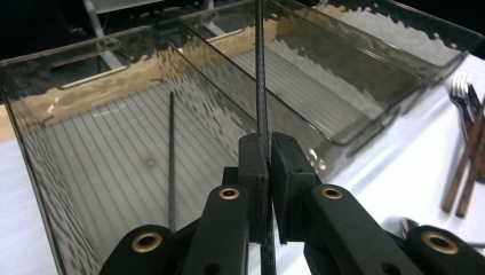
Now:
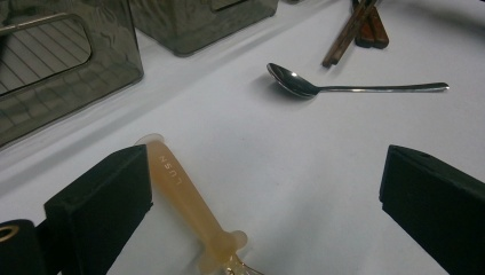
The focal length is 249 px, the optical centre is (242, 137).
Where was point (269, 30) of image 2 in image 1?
[383, 155]
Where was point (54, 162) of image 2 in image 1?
out of view
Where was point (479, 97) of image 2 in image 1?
out of view
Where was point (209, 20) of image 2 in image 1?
[342, 163]
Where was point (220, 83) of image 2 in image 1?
hidden
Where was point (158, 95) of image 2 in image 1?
hidden
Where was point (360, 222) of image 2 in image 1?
out of view
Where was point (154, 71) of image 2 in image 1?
hidden
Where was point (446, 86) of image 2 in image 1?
out of view
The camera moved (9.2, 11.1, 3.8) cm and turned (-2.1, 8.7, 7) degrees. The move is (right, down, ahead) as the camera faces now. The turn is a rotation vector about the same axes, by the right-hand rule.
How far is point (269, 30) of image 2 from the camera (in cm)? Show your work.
Same point in image 1: (383, 155)
Lens distortion: small
With the camera's turn undone = (383, 155) rotated by (2.1, -8.7, -7) degrees = (337, 131)
Parallax in y = 131 - 30 = 101 px
Pixels from centre = 131 - 137 = -6 px
Depth = (focal length * move down - pixels from centre * move ahead) / parallax = (249 * 11.1 - (-6) * 3.8) / 101 = (2763.9 - (-22.8)) / 101 = 2786.7 / 101 = 27.6 cm
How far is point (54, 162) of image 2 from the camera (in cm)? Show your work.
Same point in image 1: out of view, so can't triangulate
Estimated depth: about 14.7 cm
